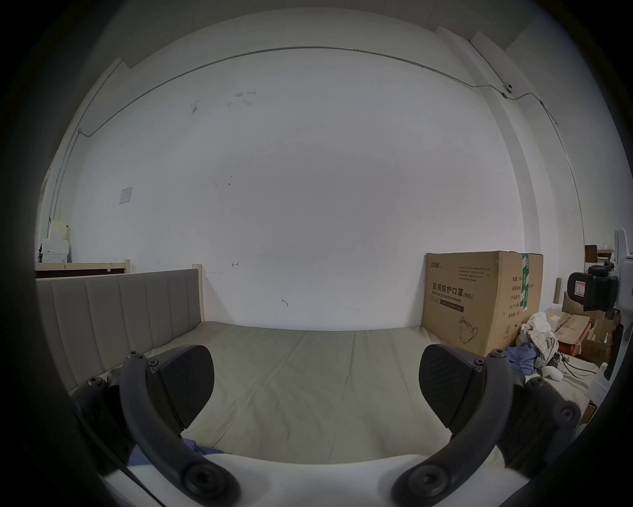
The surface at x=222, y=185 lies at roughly 1143 millimeters from the camera.
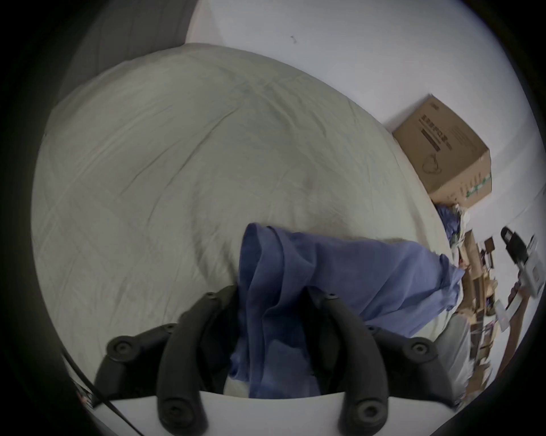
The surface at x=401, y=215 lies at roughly 274 millimeters from the camera.
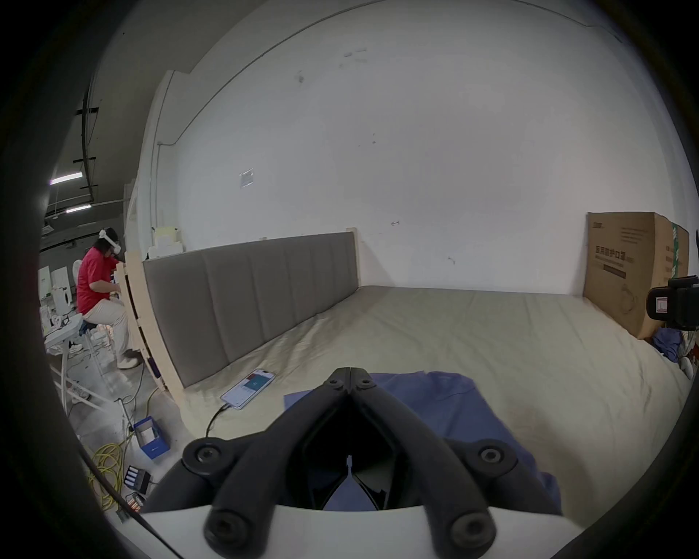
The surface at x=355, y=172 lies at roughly 1233 millimeters from the camera.
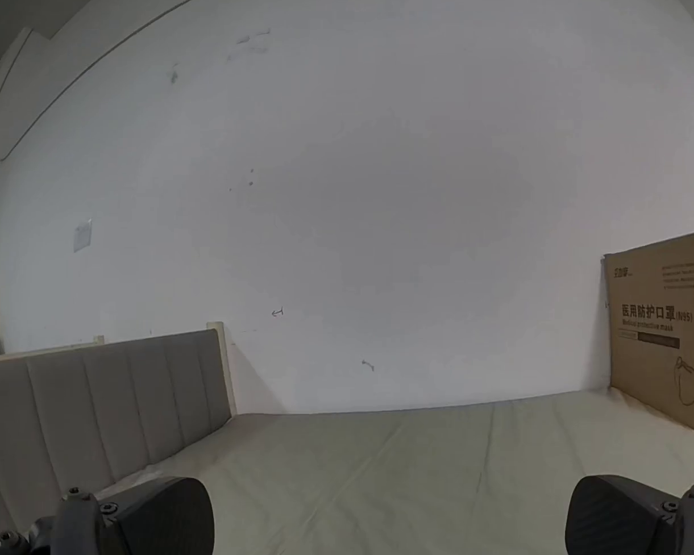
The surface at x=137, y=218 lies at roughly 1467 millimeters from the camera.
